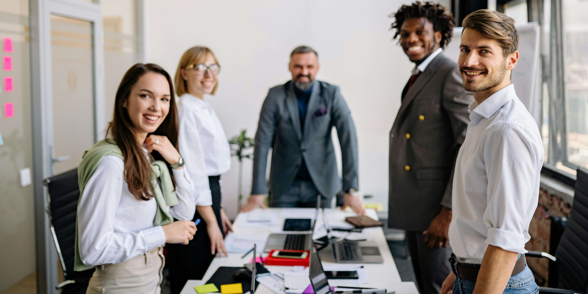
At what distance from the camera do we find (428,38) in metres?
2.19

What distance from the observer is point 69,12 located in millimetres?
3172

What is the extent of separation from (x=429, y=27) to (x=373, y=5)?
2.35m

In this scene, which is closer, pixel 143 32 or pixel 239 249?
pixel 239 249

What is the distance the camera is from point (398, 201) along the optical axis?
2.23 meters

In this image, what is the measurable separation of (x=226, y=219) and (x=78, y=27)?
2087mm

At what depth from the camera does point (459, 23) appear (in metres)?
4.07

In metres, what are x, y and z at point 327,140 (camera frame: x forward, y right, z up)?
(2.93, 0.24, 0.05)

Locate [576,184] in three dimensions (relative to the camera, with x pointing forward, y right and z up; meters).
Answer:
(1.85, 1.26, -0.17)

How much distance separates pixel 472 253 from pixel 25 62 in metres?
2.89

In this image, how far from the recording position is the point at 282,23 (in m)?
4.48

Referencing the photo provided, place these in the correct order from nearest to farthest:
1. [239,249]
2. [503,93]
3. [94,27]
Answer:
[503,93] → [239,249] → [94,27]

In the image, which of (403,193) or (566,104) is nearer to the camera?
(403,193)

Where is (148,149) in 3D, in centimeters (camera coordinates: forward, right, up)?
(172, -61, -1)

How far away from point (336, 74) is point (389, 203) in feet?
8.04

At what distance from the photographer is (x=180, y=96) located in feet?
8.06

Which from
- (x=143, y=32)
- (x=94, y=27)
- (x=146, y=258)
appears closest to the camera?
(x=146, y=258)

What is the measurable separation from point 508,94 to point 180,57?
12.9 feet

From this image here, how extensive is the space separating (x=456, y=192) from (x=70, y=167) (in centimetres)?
294

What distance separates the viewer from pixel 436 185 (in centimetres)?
211

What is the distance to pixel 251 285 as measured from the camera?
4.96 ft

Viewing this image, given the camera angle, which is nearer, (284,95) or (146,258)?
(146,258)

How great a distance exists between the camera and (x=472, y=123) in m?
1.42
